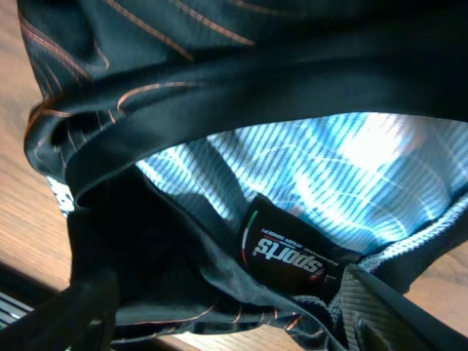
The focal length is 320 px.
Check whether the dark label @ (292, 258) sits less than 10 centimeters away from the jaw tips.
yes
